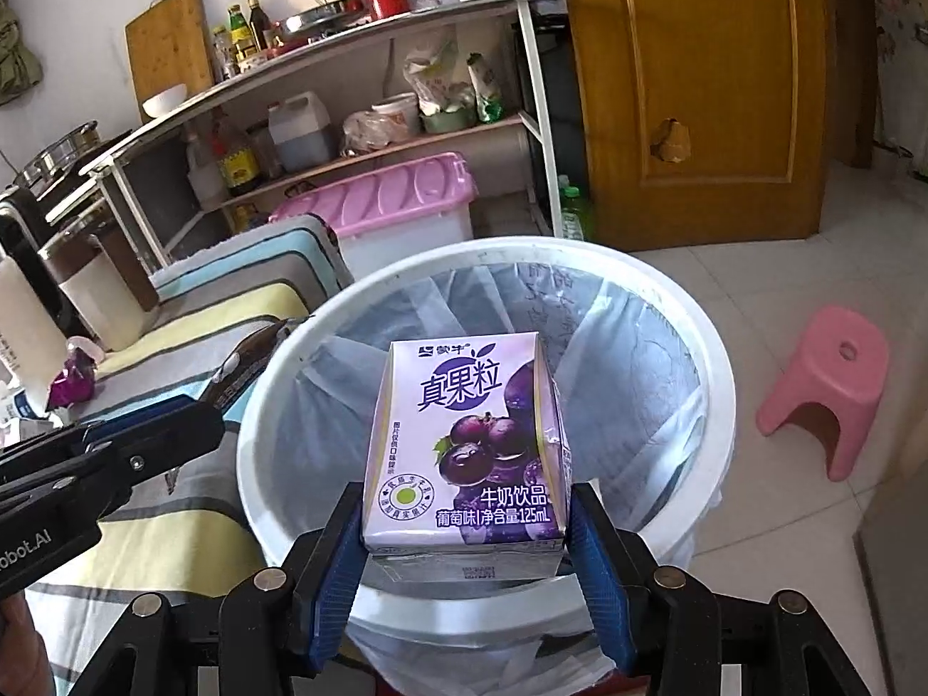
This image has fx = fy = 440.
Q1. Scanning the photo from its right edge to its left, does the centre come before or after the bin at pixel (640, 364)? Return JSON.
A1. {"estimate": "after"}

Q2. Would swinging the camera left bring the bin at pixel (640, 364) closer to the middle of the image? Return JSON.
A2. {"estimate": "no"}

